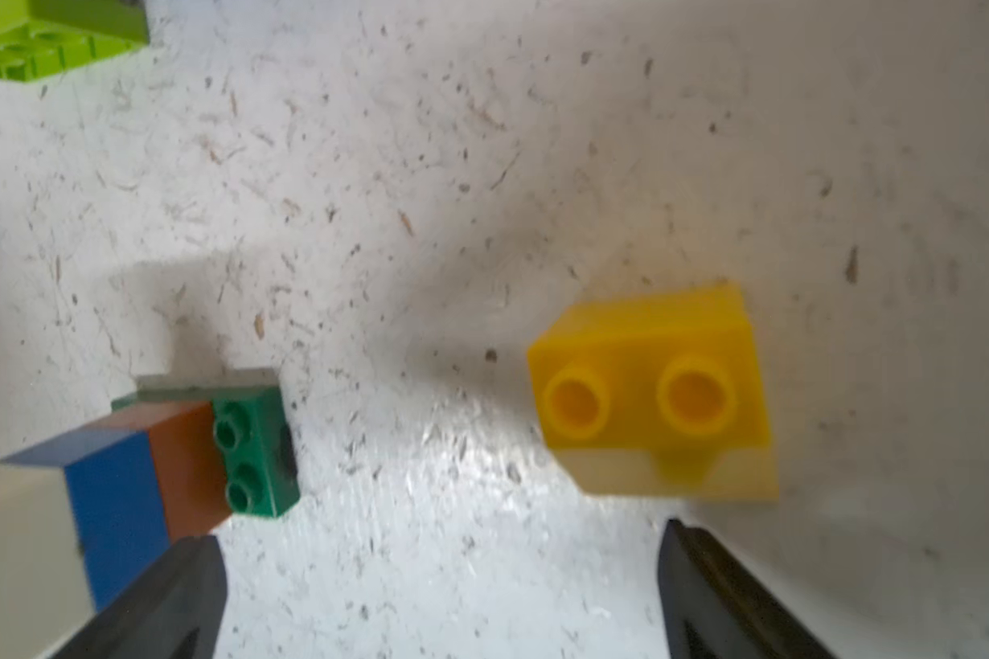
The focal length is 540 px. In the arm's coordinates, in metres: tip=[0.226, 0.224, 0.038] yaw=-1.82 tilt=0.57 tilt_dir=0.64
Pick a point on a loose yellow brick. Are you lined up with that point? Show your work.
Loose yellow brick: pixel (650, 392)
Where the gripper would land: (498, 480)
Offset right in the picture ≈ 0.033 m
Offset up in the picture ≈ 0.035 m
Picture right, in the arm's axes = (cos(yaw), sin(yaw)) = (cos(-1.82), sin(-1.82)) = (-0.247, -0.969)
Picture up, in the arm's axes = (-sin(yaw), cos(yaw)) = (0.969, -0.247)
Move = offset right * picture right + offset up * picture up = 0.033 * (-0.247, -0.969) + 0.035 * (0.969, -0.247) = (0.026, -0.041) m
Goal = tip + move = (0.226, 0.224) + (0.026, -0.041) = (0.252, 0.183) m
Length of the move = sqrt(0.026^2 + (-0.041)^2) = 0.049 m
Lined up (within 0.02 m)? 0.049 >= 0.02, so no
